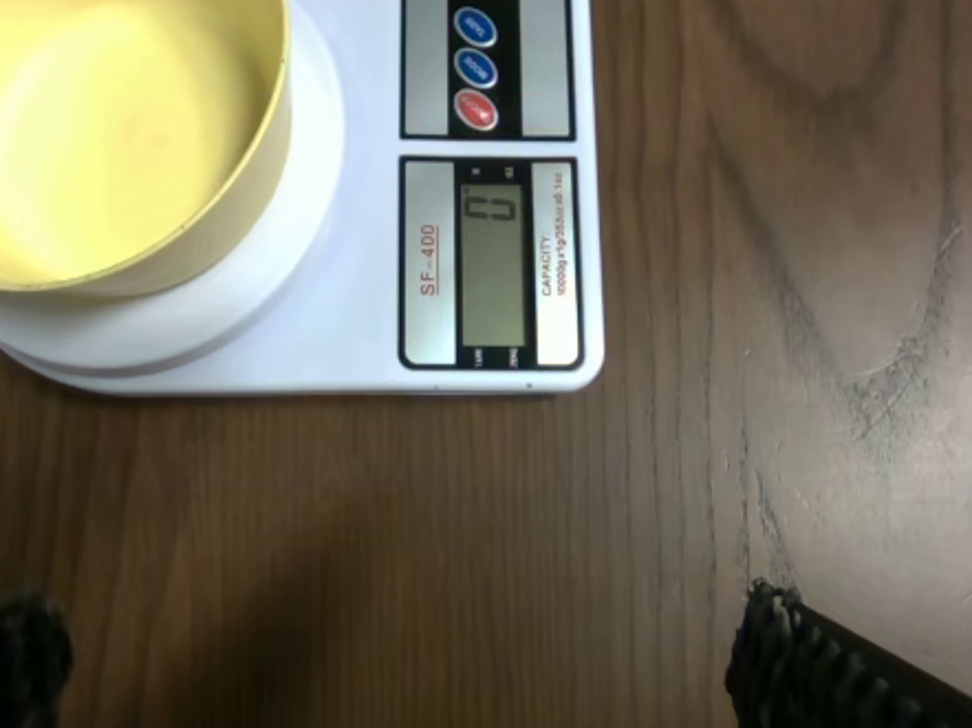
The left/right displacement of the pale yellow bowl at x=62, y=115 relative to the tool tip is 4 inches to the left.
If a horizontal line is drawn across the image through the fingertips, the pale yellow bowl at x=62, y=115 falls above it.
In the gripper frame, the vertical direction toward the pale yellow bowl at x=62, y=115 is up.
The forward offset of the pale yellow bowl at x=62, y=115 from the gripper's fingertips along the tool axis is 6 inches.
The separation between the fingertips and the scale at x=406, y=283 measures 5 inches.
